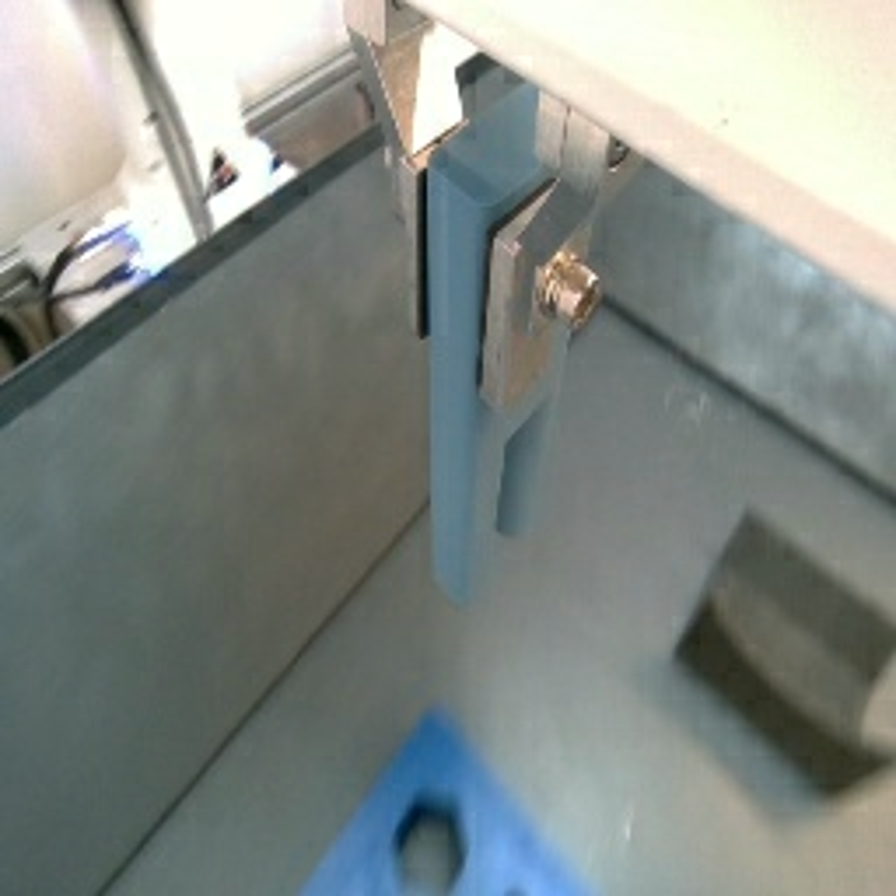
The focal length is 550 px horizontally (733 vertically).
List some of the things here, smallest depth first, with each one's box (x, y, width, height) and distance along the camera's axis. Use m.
1. blue plastic board: [427, 84, 140, 518], 0.177 m
2. blue plastic board: [301, 714, 291, 182], 0.311 m
3. gray curved block: [679, 514, 217, 277], 0.409 m

